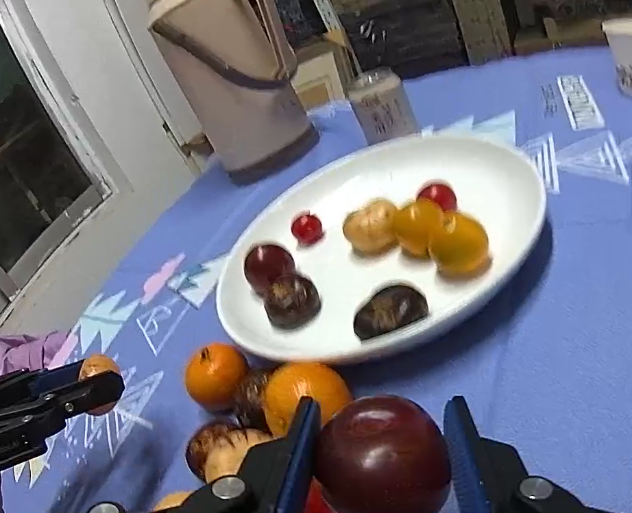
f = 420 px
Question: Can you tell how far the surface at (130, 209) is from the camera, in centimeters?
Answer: 149.3 centimeters

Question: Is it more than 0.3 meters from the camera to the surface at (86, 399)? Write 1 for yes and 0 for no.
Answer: 0

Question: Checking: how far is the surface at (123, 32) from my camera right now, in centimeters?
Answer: 140.4 centimeters

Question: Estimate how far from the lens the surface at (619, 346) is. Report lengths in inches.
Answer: 6.6 inches

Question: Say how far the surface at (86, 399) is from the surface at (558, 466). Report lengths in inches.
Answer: 9.6 inches

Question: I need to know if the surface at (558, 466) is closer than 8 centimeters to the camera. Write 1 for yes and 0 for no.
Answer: 0

